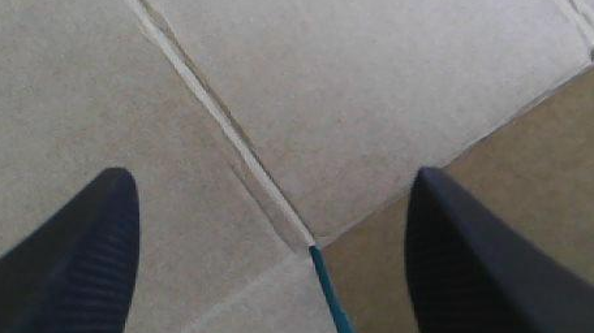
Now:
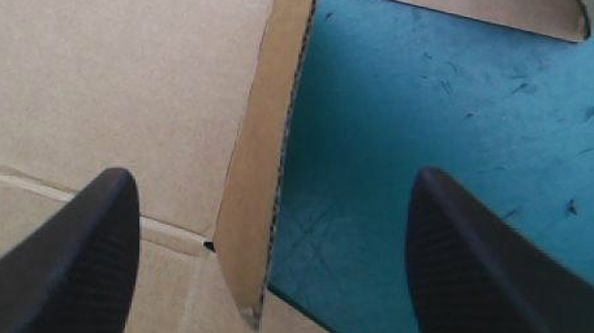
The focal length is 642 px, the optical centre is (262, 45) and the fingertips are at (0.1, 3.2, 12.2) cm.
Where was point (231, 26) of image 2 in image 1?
[507, 66]
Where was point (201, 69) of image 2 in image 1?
[440, 82]
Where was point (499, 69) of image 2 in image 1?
out of view
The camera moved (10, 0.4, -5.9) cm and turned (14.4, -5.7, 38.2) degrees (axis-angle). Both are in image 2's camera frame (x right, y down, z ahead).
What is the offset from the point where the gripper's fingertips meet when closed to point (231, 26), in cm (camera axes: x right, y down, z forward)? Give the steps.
Same point in image 1: (507, 66)
Lens distortion: small
Without the rotation = (507, 66) rotated by (-14.4, 5.7, -38.2) degrees = (592, 35)
Parallax in x = 592 - 231 = 361 px
Pixels from centre = 592 - 262 = 330 px
Depth = (focal length * move right - pixels from centre * move ahead) / parallax = (642 * 10 - 330 * (-5.9)) / 361 = (6420 - (-1947)) / 361 = 8367 / 361 = 23.2 cm
Right of the camera = (x - centre x) * depth / focal length = (231 - 262) * 23.2 / 642 = -1.1 cm
Down from the camera = (y - centre y) * depth / focal length = (26 - 45) * 23.2 / 642 = -0.7 cm
From the fingertips = (right, down, depth) - fingertips = (-1.1, -0.7, 23.2) - (0.1, 3.2, 12.2) = (-1.2, -3.9, 11.0) cm
Between the fingers? no
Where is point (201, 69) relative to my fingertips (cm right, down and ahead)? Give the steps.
Same point in image 1: (440, 82)
Lens distortion: small
Without the rotation = (440, 82) rotated by (-14.4, 5.7, -38.2) degrees = (549, 92)
Parallax in x = 549 - 201 = 348 px
Pixels from centre = 549 - 262 = 287 px
Depth = (focal length * move right - pixels from centre * move ahead) / parallax = (642 * 10 - 287 * (-5.9)) / 348 = (6420 - (-1693.3)) / 348 = 8113.3 / 348 = 23.3 cm
Right of the camera = (x - centre x) * depth / focal length = (201 - 262) * 23.3 / 642 = -2.2 cm
Down from the camera = (y - centre y) * depth / focal length = (69 - 45) * 23.3 / 642 = 0.9 cm
From the fingertips = (right, down, depth) - fingertips = (-2.2, 0.9, 23.3) - (0.1, 3.2, 12.2) = (-2.3, -2.3, 11.1) cm
Between the fingers? no
